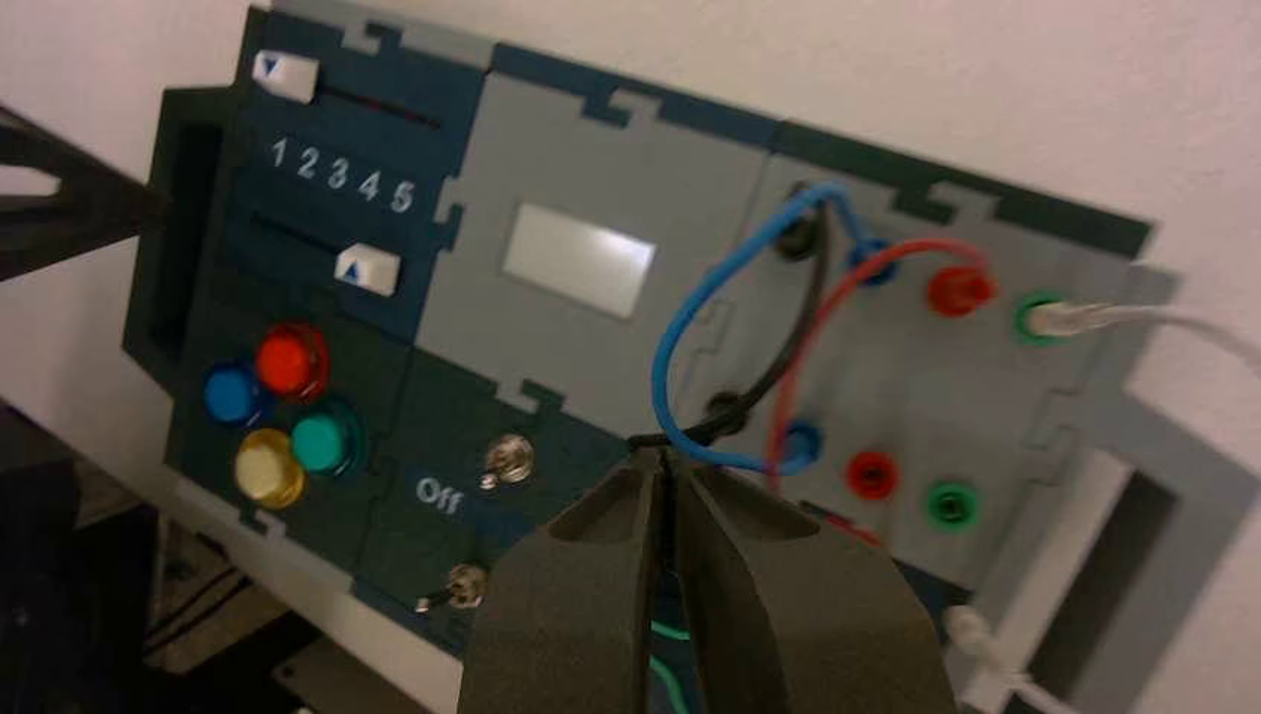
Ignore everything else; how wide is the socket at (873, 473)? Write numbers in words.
Fifteen millimetres

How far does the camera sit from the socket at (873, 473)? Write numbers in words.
One hundred eighty-six millimetres

